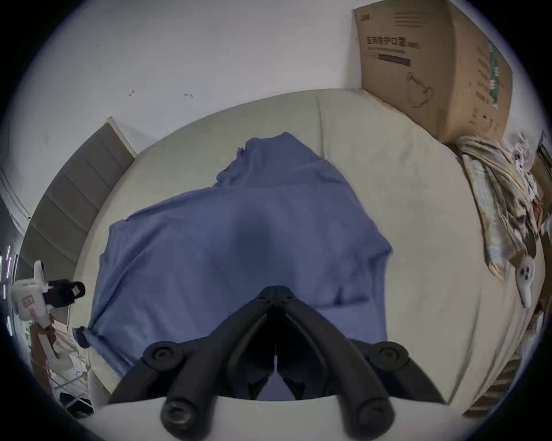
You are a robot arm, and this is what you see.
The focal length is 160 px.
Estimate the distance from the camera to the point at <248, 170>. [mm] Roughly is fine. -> 299 millimeters
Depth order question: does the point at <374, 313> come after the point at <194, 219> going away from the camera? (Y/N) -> N
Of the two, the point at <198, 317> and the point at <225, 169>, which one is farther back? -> the point at <225, 169>
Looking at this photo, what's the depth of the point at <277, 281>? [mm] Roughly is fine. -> 185 millimeters
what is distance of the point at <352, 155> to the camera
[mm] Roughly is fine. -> 285 millimeters
